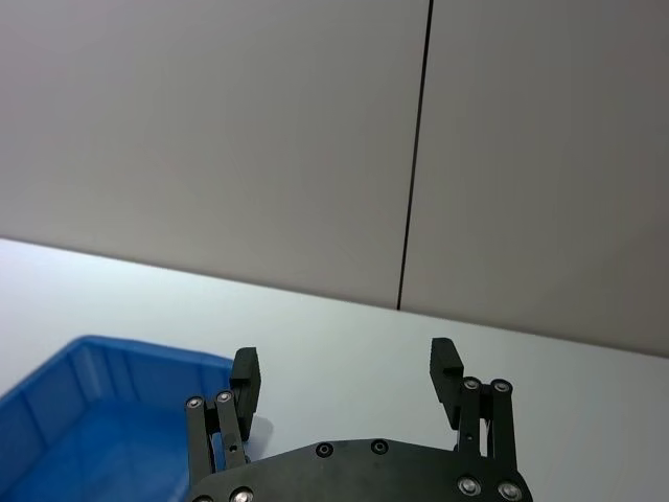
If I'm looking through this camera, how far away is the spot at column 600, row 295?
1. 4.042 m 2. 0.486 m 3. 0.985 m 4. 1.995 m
2
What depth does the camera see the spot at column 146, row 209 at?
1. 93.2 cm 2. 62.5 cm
2
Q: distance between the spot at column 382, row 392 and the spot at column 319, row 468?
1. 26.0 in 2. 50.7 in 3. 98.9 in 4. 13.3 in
4
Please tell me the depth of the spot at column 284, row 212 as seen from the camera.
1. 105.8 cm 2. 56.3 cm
2
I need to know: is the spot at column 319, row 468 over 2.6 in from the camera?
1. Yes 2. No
1
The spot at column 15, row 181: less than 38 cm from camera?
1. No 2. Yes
1
